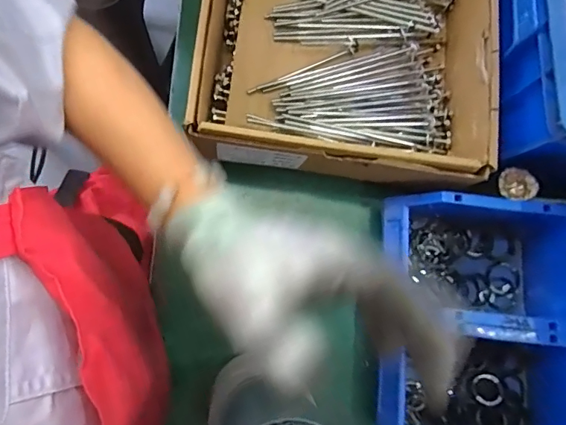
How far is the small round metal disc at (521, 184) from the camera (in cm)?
40.7
